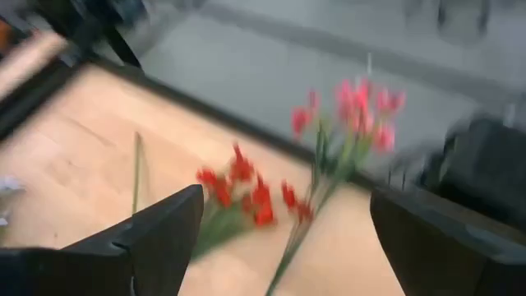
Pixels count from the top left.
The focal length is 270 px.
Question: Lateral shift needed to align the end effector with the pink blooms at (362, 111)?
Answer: right by 12 centimeters

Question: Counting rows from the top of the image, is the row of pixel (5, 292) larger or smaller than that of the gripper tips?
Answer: larger

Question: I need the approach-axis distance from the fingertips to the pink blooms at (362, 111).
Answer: about 26 centimeters

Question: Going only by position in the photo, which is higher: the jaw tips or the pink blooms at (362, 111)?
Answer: the pink blooms at (362, 111)

